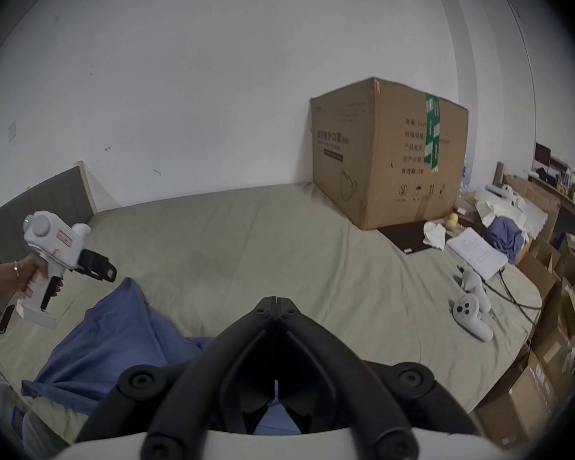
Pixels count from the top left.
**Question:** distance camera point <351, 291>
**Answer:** 41.1 centimetres

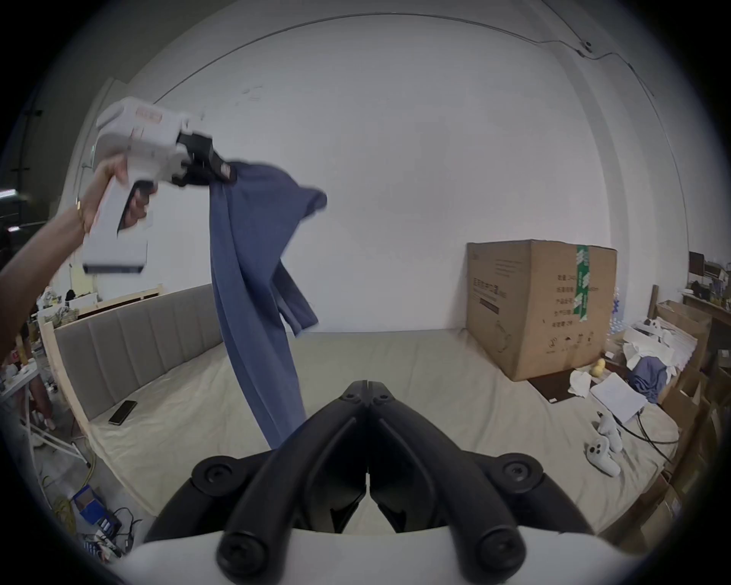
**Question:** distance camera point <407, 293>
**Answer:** 121.1 centimetres

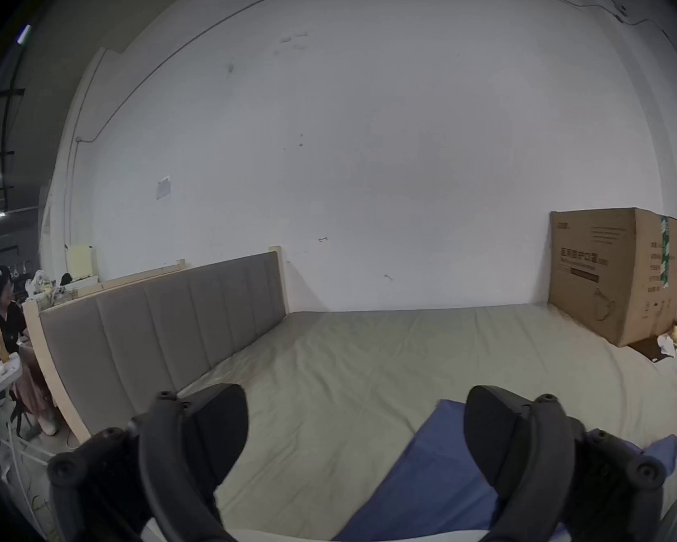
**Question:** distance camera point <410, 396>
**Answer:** 49.0 centimetres

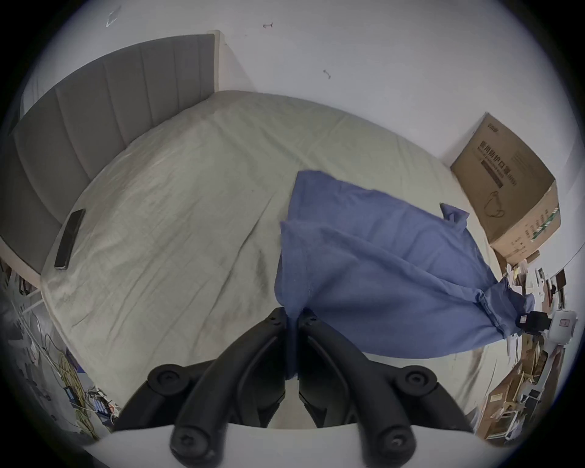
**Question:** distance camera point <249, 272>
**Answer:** 22.5 centimetres

